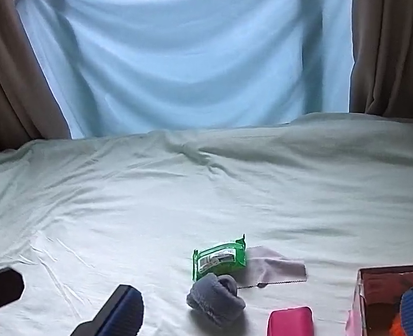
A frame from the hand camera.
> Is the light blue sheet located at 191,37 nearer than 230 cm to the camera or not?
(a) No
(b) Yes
b
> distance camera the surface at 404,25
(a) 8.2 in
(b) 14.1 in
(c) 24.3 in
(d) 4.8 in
c
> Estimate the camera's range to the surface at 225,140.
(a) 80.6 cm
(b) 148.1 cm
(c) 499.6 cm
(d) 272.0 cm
a
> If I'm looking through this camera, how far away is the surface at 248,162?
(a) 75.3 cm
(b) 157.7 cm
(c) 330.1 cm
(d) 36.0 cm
a
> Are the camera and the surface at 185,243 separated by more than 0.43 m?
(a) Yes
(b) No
a
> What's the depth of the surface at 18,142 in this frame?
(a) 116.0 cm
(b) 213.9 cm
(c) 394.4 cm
a
